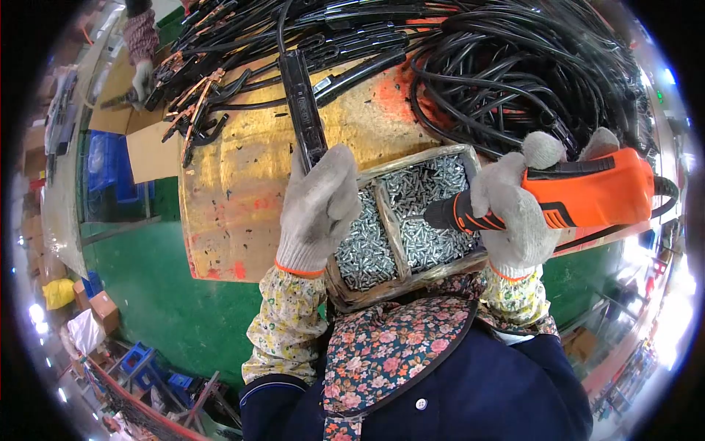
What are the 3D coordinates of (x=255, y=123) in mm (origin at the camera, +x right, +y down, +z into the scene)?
(-162, -155, 301)

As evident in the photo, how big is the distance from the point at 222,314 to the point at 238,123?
1.313 m

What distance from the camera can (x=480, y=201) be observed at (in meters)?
0.152

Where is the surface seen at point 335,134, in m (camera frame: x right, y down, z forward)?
(-0.035, -0.128, 0.309)

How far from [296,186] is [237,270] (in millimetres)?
225

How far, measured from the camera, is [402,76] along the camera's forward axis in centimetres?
29.3

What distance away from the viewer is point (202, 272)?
1.111 feet

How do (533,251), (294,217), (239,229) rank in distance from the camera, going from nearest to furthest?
1. (533,251)
2. (294,217)
3. (239,229)

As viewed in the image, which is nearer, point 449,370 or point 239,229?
point 449,370

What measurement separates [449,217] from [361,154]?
0.168 m

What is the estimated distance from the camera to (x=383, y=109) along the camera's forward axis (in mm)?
304

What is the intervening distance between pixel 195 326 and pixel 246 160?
57.73 inches

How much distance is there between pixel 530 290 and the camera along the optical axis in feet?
0.643

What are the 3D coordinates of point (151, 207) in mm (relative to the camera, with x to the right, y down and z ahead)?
(-1377, -108, 1022)

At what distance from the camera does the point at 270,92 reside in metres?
0.291

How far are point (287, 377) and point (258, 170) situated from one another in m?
0.294

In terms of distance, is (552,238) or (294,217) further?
(294,217)

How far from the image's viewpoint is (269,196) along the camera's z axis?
0.325 m

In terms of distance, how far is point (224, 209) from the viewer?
1.059 feet

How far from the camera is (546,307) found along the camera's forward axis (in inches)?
8.73

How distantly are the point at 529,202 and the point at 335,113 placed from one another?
280 millimetres

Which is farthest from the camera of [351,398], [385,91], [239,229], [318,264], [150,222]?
[150,222]

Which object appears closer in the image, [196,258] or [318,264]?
[318,264]
